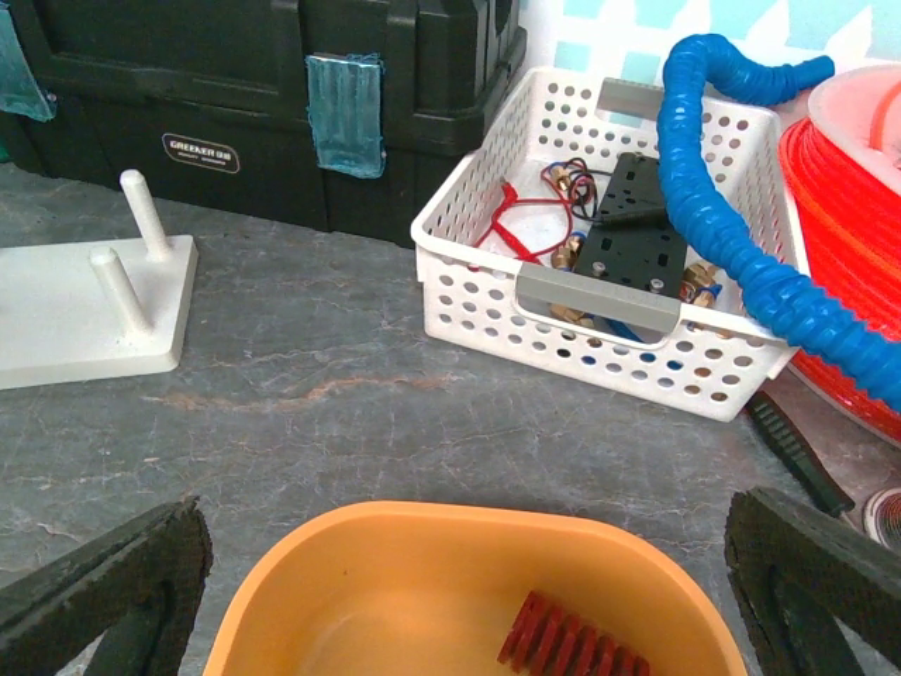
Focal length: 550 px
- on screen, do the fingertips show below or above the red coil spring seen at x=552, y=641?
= above
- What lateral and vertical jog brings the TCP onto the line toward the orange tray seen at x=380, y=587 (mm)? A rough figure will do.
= left: 29 and down: 120
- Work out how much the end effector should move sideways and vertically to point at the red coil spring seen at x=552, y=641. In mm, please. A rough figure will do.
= right: 37 and down: 120
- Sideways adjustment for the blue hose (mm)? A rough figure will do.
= right: 141
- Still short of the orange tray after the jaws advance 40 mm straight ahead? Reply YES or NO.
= YES
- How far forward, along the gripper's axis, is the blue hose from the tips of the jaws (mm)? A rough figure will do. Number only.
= 147
